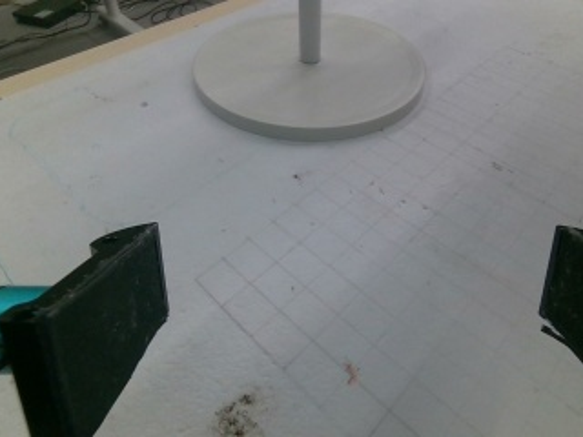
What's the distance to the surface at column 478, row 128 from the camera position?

Looks like 308 millimetres.

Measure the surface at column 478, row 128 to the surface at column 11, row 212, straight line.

Close to 337 millimetres.

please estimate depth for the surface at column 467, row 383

It's about 182 millimetres away.

